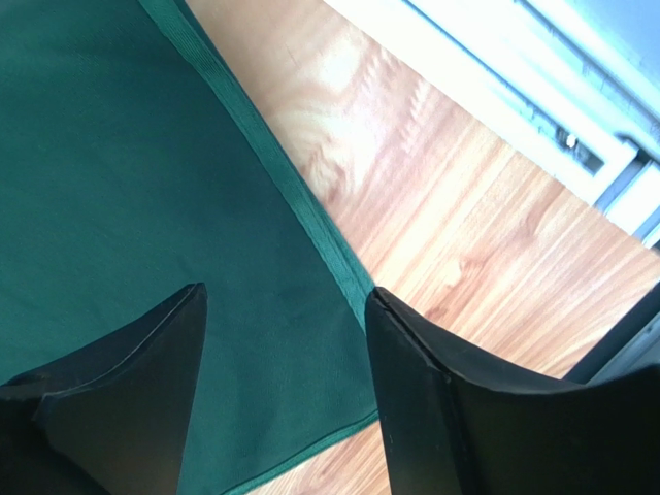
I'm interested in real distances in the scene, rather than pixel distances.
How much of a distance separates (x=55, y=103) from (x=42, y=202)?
3.8cm

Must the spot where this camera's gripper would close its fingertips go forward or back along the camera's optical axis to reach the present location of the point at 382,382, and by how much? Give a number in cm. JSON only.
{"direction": "back", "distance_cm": 2.4}

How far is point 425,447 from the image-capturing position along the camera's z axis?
0.284 ft

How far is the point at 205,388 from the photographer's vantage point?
207mm

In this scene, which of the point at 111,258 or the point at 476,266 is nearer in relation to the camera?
the point at 111,258

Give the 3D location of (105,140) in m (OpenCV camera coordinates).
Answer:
(-0.083, -0.040, 0.156)

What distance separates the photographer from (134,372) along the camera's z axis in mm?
79

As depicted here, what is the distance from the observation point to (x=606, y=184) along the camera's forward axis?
22.2 centimetres

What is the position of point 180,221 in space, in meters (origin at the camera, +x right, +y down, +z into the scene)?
(-0.060, -0.011, 0.174)

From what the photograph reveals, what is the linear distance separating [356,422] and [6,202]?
0.614 feet

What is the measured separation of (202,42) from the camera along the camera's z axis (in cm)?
14.9

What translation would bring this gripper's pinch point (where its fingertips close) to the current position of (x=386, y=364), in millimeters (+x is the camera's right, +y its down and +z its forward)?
(30, 14, -30)

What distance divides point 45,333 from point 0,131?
0.285ft

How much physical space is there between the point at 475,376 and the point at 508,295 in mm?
150

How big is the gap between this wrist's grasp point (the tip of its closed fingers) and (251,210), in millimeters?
45

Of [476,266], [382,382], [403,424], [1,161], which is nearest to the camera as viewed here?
[403,424]

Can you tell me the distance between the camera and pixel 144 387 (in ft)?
0.278

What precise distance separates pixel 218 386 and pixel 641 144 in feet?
0.742

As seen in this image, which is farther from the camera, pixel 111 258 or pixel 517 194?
pixel 517 194

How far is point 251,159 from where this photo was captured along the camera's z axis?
0.169 metres

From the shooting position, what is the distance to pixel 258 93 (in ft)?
0.526

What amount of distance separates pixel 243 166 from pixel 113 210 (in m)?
0.054

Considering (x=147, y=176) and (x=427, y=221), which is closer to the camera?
(x=147, y=176)

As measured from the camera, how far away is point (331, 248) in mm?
190

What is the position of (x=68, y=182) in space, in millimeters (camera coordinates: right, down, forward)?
(-100, -25, 160)

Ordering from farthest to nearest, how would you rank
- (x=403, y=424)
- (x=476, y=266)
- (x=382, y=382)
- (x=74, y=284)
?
(x=476, y=266) > (x=74, y=284) > (x=382, y=382) > (x=403, y=424)

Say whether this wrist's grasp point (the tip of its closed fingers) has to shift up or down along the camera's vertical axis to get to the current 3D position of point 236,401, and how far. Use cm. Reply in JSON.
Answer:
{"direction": "down", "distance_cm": 5.8}
